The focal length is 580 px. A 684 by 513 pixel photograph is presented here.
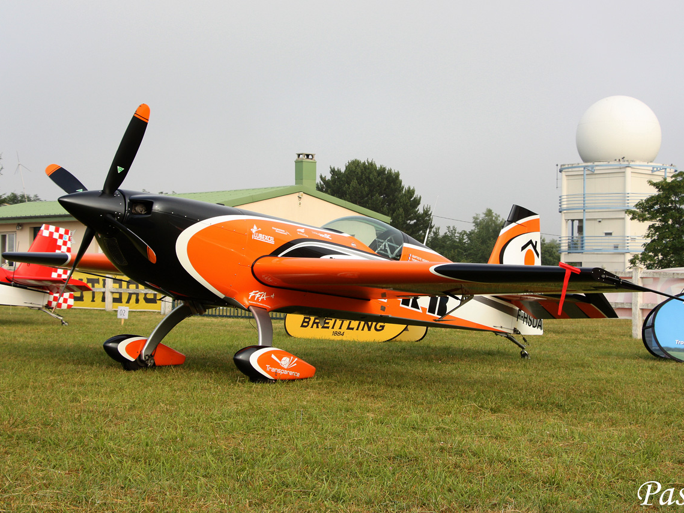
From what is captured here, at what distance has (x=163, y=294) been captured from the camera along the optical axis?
774cm

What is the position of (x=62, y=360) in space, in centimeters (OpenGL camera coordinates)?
(-393, -146, -828)

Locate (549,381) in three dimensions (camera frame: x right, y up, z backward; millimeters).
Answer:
(2744, -1650, -7632)

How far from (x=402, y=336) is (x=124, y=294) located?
438 inches

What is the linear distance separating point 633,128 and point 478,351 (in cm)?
3318

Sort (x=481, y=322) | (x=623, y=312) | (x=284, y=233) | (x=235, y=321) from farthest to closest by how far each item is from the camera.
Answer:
(x=623, y=312) > (x=235, y=321) > (x=481, y=322) > (x=284, y=233)

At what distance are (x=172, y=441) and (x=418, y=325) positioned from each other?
17.0 feet

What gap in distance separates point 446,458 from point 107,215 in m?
4.56

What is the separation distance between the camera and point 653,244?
2851cm

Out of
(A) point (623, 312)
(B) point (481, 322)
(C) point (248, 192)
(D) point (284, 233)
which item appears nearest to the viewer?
(D) point (284, 233)

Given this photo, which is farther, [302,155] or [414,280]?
[302,155]

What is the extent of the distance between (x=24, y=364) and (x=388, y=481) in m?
6.08

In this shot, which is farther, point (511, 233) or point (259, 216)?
point (511, 233)

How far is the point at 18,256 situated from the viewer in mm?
9384

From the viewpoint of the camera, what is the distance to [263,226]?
7462 mm

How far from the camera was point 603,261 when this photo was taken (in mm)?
43725

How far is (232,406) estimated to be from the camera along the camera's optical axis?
5473mm

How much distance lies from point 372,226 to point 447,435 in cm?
471

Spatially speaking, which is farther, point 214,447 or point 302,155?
point 302,155

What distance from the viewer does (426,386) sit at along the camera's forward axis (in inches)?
277

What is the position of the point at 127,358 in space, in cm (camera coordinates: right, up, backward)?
(-275, -131, -754)

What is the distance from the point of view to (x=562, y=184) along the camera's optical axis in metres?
45.0

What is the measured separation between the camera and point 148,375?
7140 millimetres
